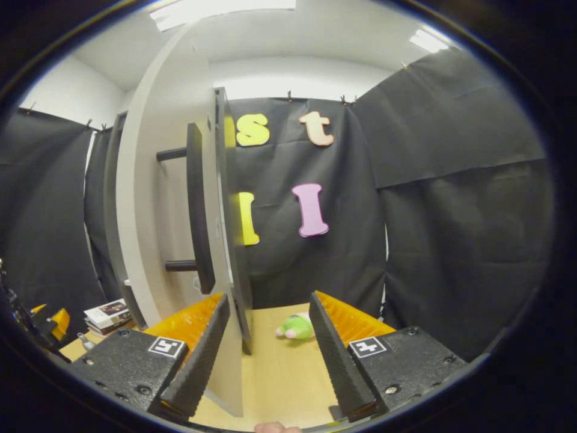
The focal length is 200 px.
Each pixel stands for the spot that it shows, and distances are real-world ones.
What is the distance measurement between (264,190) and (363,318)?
0.94 m

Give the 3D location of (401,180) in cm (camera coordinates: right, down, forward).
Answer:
(58.1, -20.6, 84.9)

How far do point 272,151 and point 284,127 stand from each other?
19.6cm

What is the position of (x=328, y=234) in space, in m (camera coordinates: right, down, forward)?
(0.216, 0.110, 1.017)

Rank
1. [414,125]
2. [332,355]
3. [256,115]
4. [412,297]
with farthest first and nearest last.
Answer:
[256,115] > [412,297] > [414,125] > [332,355]

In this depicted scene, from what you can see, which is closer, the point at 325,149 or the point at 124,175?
the point at 124,175

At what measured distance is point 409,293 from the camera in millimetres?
856

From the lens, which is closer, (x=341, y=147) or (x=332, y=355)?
(x=332, y=355)

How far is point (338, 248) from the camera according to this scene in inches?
40.19

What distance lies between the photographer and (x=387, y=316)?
1.01 metres

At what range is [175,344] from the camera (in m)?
0.06

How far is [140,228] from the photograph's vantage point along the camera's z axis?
100 mm

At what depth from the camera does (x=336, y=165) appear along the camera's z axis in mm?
1015

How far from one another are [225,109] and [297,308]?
97.5 cm

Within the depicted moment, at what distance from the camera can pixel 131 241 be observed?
0.304 ft

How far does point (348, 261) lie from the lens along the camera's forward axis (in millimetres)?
1025

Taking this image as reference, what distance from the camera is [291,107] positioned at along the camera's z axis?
3.442ft

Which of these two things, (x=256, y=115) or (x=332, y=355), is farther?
(x=256, y=115)

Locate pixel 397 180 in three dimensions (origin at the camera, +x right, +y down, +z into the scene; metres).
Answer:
(0.570, -0.210, 0.875)

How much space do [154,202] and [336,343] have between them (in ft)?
0.53

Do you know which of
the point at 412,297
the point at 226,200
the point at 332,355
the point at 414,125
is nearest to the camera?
the point at 332,355

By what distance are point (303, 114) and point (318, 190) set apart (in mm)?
563

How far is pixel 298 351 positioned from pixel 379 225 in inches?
33.22
